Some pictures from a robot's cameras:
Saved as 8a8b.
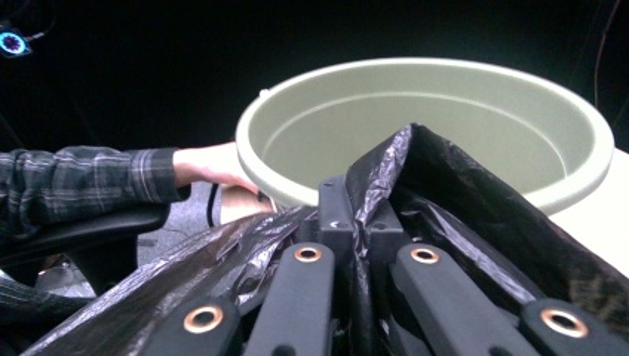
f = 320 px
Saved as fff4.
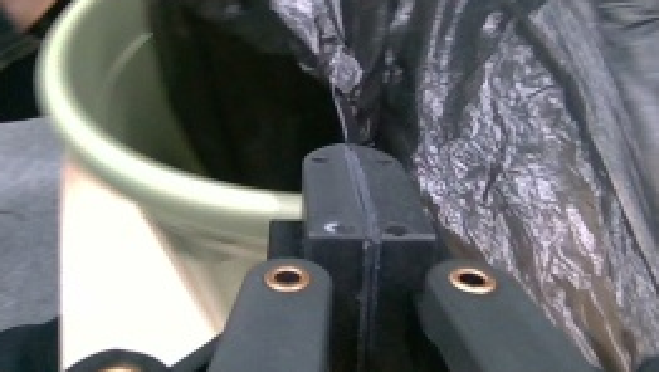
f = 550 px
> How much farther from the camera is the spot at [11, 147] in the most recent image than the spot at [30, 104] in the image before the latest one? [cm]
48.5 centimeters.
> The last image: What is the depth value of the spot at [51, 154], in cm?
148.7 centimeters.
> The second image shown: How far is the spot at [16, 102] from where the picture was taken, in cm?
124.8 centimeters.
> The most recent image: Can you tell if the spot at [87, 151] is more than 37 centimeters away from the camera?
No.
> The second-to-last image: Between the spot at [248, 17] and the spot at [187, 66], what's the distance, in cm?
27.3 centimeters.
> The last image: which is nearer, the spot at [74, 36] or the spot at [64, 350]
The spot at [74, 36].
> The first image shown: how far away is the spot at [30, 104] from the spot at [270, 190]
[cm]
126.5 centimeters.
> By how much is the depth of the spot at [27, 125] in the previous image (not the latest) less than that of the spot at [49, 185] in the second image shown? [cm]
36.9 centimeters.
